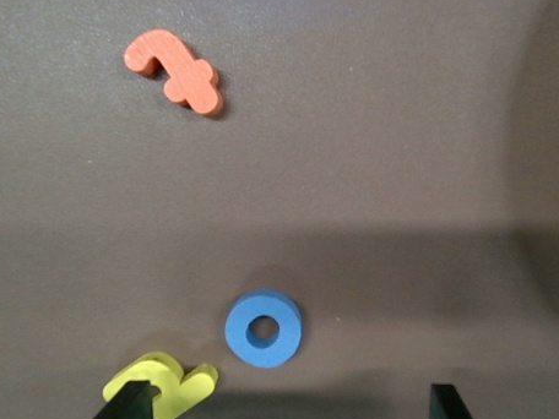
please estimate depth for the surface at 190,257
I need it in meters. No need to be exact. About 0.16 metres.
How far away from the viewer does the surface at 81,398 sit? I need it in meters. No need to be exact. About 0.17 metres.
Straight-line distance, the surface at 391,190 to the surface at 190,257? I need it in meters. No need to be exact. About 0.07 metres.
